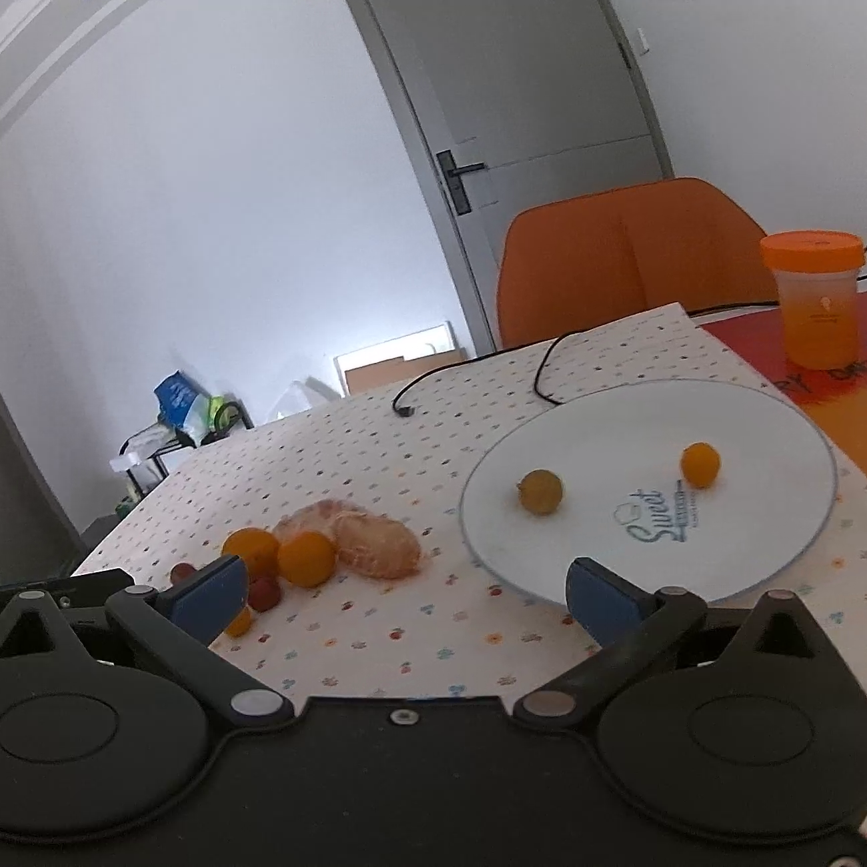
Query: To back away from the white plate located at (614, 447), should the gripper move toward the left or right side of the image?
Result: left
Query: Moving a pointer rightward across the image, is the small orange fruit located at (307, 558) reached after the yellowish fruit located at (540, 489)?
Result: no
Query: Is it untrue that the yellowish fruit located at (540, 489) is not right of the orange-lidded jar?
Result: no
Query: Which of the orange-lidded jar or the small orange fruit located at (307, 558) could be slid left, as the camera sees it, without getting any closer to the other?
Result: the small orange fruit
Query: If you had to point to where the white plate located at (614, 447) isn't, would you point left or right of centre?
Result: left
